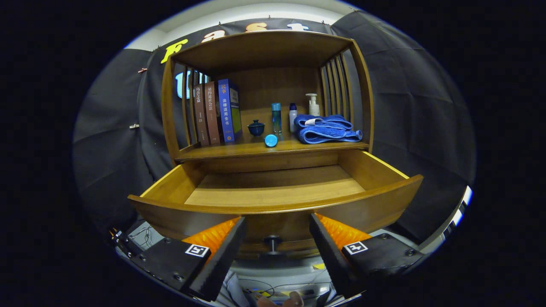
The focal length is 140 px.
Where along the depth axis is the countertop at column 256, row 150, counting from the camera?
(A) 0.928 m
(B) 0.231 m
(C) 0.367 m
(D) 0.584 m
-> (C) 0.367 m
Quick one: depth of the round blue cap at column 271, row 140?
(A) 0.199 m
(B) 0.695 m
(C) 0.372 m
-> (C) 0.372 m
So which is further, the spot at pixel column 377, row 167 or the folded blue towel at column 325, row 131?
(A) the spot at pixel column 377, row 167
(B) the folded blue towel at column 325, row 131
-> (B) the folded blue towel at column 325, row 131
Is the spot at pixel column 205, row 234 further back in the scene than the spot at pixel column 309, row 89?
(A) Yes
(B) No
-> (B) No
